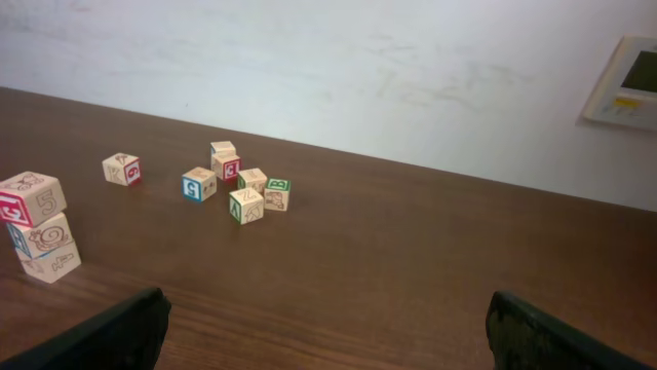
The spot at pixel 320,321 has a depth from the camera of 294 millimeters.
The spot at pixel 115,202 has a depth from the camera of 397 millimeters.
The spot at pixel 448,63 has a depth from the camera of 537 millimeters.
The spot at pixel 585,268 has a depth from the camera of 422 millimeters.
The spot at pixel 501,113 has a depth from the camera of 562 millimeters.
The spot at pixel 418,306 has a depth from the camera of 326 millimeters.
